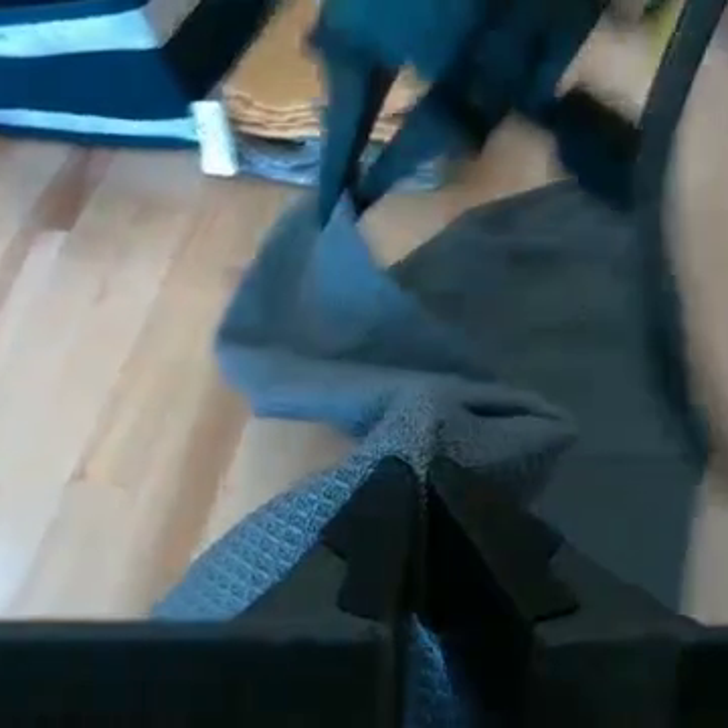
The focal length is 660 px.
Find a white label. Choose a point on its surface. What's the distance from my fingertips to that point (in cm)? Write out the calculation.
Where the fingertips would meet: pixel (418, 485), depth: about 11.0 cm
White label: pixel (219, 158), depth: about 47.2 cm
Ahead = object depth - fingertip depth = 47.2 - 11.0 = 36.2 cm
Right of the fingertips: about -11.0 cm
Down from the fingertips: about -17.2 cm
Straight-line distance = sqrt(ahead^2 + right^2 + down^2) = sqrt(36.2^2 + (-11.0)^2 + (-17.2)^2) = 41.6 cm
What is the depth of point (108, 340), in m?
0.43
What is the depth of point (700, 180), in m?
0.42
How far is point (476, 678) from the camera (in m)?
0.07
